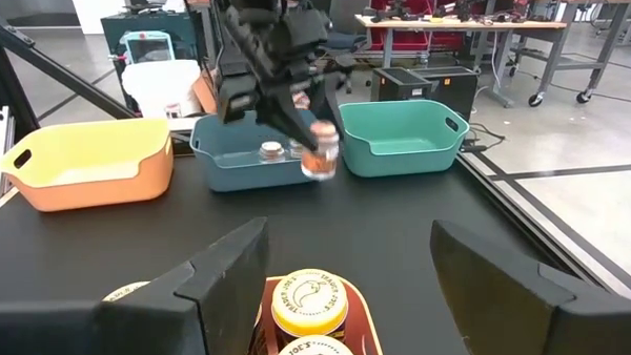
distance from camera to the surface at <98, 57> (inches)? Approximately 164.6 in
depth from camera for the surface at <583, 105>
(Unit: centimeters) Approximately 335.2 cm
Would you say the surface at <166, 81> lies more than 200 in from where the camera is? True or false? False
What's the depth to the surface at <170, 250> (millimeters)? Approximately 417 mm
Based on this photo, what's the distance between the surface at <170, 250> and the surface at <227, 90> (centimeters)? Approximately 21.2 cm
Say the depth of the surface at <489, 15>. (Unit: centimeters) Approximately 343.7 cm
